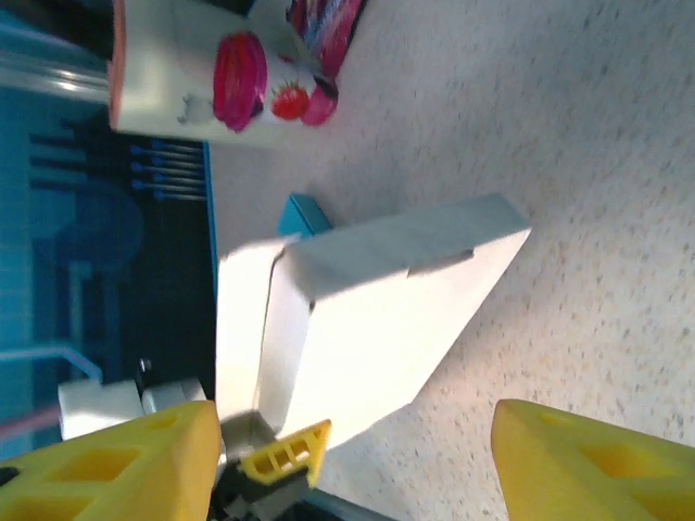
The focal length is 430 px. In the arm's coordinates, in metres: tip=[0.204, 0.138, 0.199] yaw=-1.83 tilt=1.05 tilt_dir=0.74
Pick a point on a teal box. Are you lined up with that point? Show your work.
Teal box: pixel (302, 217)
Where the gripper would land if lowered vertically: (689, 341)
Offset right in the image ~ -0.334 m
Offset up in the image ~ 0.099 m
Image right, in the arm's axes = (cos(yaw), sin(yaw)) = (cos(-1.83), sin(-1.83)) = (-0.256, -0.967)
Image up, in the arm's axes = (-sin(yaw), cos(yaw)) = (0.967, -0.256)
Move = offset right * image right + offset up * image up = -0.334 * (-0.256, -0.967) + 0.099 * (0.967, -0.256) = (0.181, 0.298) m
Goal = tip + move = (0.204, 0.138) + (0.181, 0.298) = (0.385, 0.436) m
Distance to move = sqrt(0.181**2 + 0.298**2) = 0.349 m
Lined up (within 0.02 m)? 0.349 >= 0.02, so no
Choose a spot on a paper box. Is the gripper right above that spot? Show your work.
Paper box: pixel (339, 320)
Where the gripper would land if lowered vertically: (689, 341)
Offset right in the image ~ -0.068 m
Offset up in the image ~ 0.015 m
Image right, in the arm's axes = (cos(yaw), sin(yaw)) = (cos(-1.83), sin(-1.83)) = (-0.256, -0.967)
Image up, in the arm's axes = (-sin(yaw), cos(yaw)) = (0.967, -0.256)
Move = offset right * image right + offset up * image up = -0.068 * (-0.256, -0.967) + 0.015 * (0.967, -0.256) = (0.032, 0.062) m
Goal = tip + move = (0.204, 0.138) + (0.032, 0.062) = (0.236, 0.200) m
Distance to move = sqrt(0.032**2 + 0.062**2) = 0.070 m
Lined up (within 0.02 m)? 0.070 >= 0.02, so no
